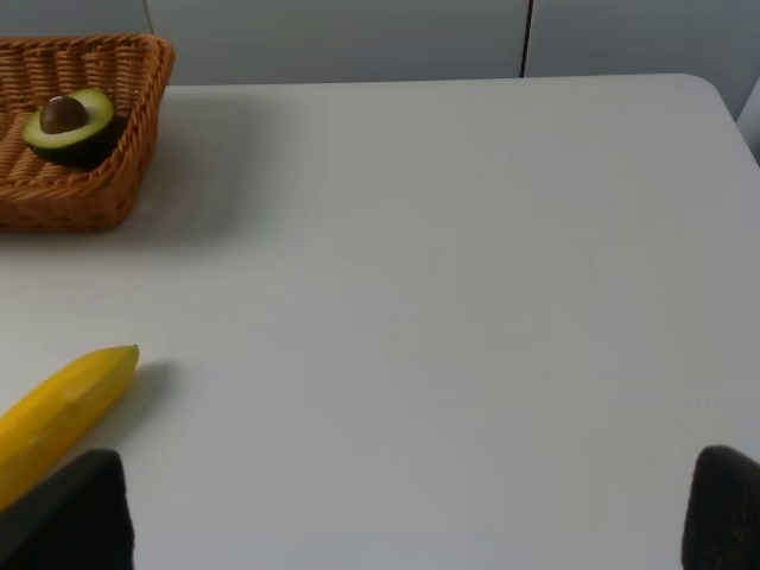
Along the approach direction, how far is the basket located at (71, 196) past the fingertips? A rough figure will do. 36 cm
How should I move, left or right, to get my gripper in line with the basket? left
